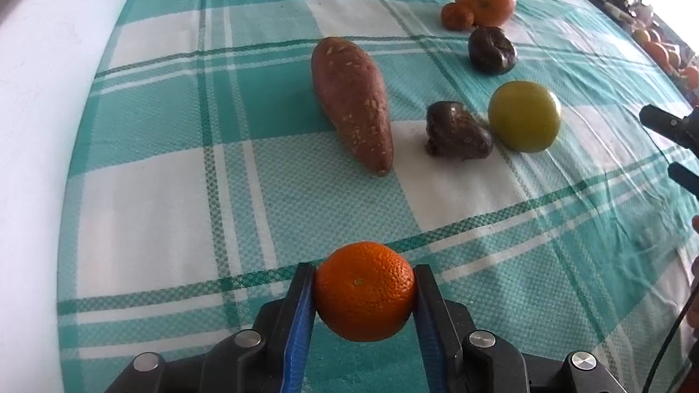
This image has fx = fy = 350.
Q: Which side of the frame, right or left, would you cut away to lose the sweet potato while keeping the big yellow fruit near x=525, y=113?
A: left
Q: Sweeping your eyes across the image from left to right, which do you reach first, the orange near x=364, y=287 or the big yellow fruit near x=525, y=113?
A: the orange
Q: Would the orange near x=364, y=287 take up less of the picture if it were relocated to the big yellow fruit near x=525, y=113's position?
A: yes
